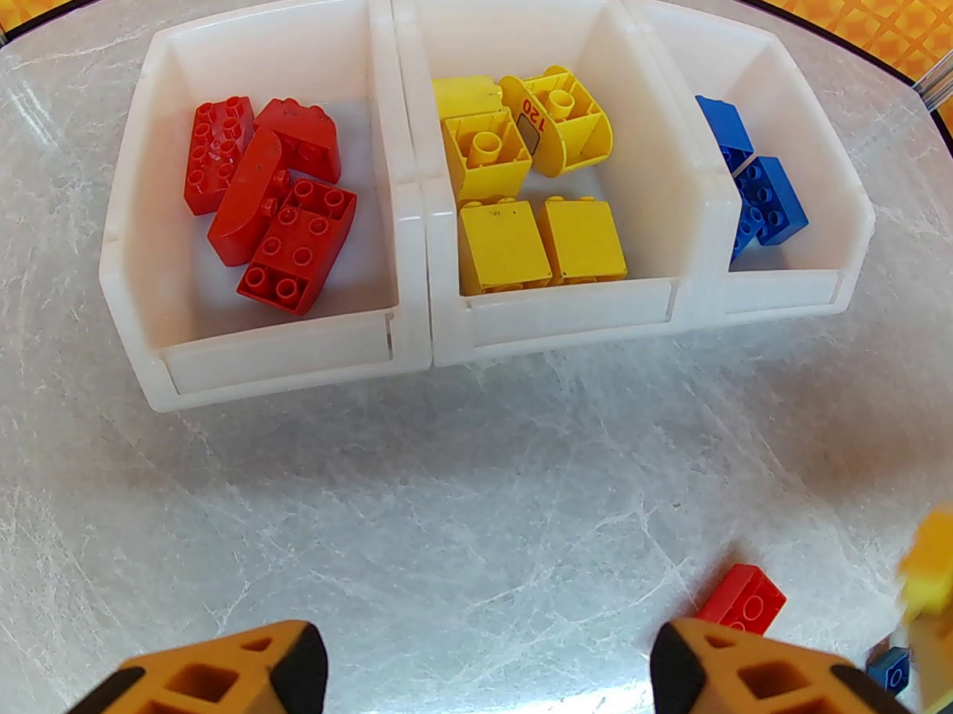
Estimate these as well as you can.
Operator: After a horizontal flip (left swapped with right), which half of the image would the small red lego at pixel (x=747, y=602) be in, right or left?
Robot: Left
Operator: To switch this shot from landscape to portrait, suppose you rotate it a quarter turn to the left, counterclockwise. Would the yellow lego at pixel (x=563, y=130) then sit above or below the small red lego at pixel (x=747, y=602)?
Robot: Below
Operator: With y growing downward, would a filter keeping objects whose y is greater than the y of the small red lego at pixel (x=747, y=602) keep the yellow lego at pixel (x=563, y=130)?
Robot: No
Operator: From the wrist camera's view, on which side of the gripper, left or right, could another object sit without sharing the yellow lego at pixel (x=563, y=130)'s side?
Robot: Left
